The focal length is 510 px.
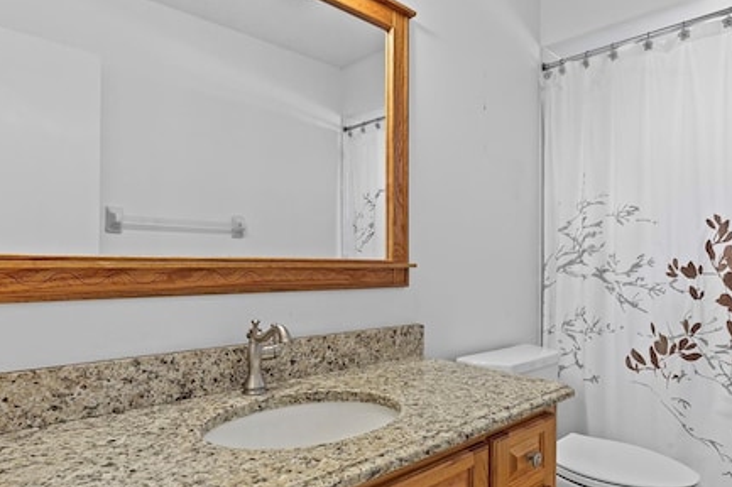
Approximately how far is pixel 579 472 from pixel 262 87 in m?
1.47

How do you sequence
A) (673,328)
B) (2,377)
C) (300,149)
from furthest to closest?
(673,328)
(300,149)
(2,377)

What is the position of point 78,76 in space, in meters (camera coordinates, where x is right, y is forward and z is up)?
(-0.57, 1.11, 0.33)

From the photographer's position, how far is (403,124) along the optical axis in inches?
64.5

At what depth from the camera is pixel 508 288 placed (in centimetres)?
203

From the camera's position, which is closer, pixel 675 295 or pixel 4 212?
pixel 4 212

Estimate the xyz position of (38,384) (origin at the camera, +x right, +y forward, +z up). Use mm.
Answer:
(-597, 993, -263)

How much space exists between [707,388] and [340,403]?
4.50 ft

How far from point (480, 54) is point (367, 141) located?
715mm

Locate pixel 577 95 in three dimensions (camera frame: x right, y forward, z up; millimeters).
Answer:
(906, 2123, 629)

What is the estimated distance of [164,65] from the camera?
123cm

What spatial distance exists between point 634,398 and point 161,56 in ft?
6.32

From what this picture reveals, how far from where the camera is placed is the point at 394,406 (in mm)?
1105

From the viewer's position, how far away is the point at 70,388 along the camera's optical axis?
1.02 m

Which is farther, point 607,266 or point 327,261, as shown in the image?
point 607,266

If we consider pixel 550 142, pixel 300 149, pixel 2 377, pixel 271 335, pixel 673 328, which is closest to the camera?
pixel 2 377

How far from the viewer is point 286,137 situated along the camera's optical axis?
1.42 m

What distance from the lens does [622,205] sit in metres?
1.95

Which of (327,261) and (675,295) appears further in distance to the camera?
(675,295)

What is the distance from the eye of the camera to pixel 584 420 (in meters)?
2.02

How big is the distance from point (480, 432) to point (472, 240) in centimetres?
105

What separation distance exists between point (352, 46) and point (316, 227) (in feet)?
1.83

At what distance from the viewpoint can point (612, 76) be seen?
6.62 ft
